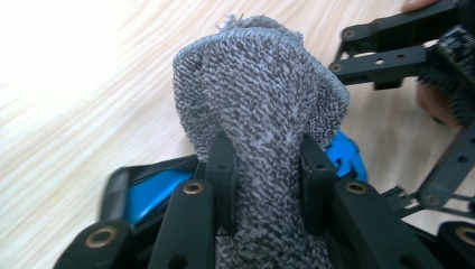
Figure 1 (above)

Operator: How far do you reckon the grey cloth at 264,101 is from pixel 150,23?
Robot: Roughly 16.7 cm in a straight line.
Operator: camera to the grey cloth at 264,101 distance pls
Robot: 8.3 cm or so.
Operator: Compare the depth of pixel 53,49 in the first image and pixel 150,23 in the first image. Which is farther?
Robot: Farther: pixel 150,23 in the first image
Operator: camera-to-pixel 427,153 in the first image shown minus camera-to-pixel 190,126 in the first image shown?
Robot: Pixel 427,153 in the first image shown is 7.6 cm farther back.
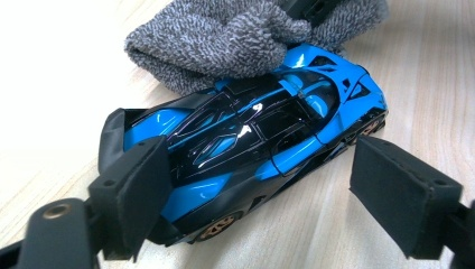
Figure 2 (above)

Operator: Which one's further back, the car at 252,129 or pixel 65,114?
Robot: I think pixel 65,114.
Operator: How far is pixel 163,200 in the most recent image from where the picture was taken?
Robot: Approximately 8.3 cm.
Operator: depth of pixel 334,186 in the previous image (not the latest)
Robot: Approximately 7.2 cm.
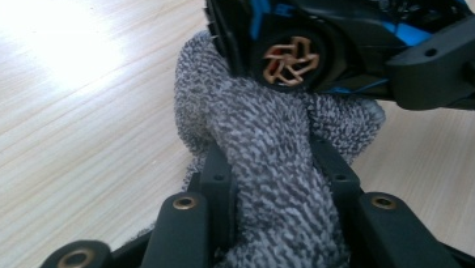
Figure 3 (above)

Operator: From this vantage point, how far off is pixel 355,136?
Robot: It's roughly 9.6 cm from the lens.
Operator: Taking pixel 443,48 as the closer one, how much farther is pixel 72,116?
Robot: Pixel 72,116 is 10.8 cm farther back.
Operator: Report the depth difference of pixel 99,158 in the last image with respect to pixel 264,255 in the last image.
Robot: 10.9 cm farther.
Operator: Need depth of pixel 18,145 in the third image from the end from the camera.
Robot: Close to 14.3 cm.
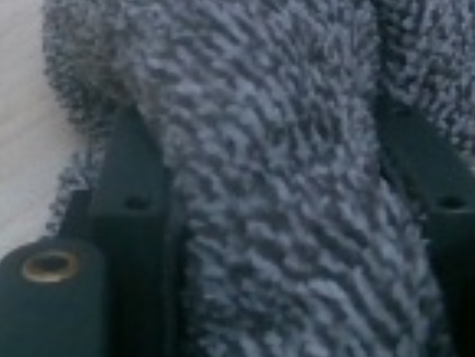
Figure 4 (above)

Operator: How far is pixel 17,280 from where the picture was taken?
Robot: The camera is 7.1 cm from pixel 17,280.
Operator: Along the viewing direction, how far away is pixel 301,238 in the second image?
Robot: 11.4 cm, roughly.
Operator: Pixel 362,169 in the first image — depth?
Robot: About 14.9 cm.
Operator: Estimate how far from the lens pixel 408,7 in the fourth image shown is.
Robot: Estimated at 9.0 cm.
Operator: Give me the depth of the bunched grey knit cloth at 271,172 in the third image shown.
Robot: 7.0 cm.
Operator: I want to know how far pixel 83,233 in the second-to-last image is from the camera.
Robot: It's about 14.4 cm away.
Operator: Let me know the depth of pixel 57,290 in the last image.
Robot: I'd say 7.0 cm.
